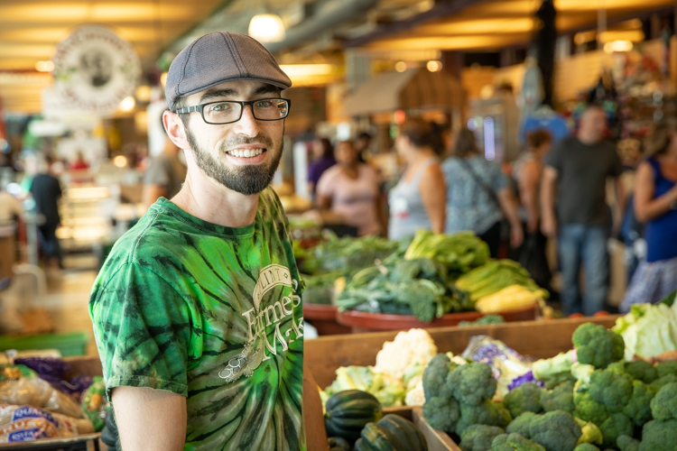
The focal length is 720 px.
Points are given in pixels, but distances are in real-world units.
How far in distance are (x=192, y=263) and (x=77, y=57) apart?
760 centimetres

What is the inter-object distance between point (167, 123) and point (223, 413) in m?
0.65

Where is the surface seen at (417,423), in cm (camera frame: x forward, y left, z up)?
(229, -25, -64)

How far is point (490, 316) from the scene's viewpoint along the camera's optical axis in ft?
10.9

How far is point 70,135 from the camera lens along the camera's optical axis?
99.0 ft

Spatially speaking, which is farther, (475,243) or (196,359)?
(475,243)

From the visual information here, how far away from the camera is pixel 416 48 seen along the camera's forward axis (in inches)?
581

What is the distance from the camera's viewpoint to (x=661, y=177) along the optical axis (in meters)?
5.66

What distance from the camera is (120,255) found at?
141cm

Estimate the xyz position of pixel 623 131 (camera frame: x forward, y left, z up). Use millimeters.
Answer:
(8797, -3500, 1159)

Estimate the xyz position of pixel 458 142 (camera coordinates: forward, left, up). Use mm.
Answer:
(6656, -1112, 776)

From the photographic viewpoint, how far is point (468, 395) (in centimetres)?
206

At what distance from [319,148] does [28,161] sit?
6.17 metres

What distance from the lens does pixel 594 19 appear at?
12172mm

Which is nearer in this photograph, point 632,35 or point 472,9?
point 472,9

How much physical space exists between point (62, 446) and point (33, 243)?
11818 millimetres

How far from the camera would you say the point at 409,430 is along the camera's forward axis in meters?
2.13

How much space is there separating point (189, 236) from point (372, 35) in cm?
1217

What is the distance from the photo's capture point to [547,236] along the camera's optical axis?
27.2 ft

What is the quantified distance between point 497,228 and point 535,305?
2.87 metres

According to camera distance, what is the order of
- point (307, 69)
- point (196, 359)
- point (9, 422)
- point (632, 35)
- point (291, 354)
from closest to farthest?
point (196, 359) < point (291, 354) < point (9, 422) < point (632, 35) < point (307, 69)

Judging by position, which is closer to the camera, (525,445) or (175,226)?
(175,226)

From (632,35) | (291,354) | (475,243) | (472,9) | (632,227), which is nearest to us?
(291,354)
